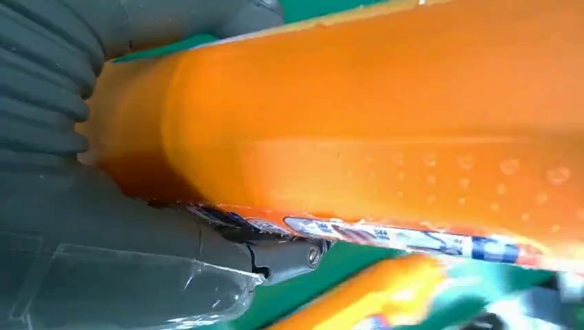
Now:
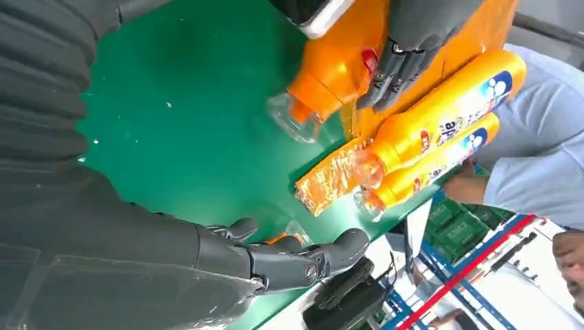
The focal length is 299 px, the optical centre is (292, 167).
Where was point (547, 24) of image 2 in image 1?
out of view
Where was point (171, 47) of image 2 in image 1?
out of view
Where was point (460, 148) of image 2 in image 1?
out of view
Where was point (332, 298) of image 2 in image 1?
out of view
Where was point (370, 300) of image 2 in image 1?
out of view
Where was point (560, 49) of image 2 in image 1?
out of view
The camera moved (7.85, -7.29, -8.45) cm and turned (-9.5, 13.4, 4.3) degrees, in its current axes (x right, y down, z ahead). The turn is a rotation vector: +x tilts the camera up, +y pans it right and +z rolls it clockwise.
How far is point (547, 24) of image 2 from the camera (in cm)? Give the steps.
Same point in image 1: out of view, so can't triangulate
Estimated depth: about 90.6 cm
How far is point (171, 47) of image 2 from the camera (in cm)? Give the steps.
Same point in image 1: out of view, so can't triangulate
Estimated depth: about 23.5 cm
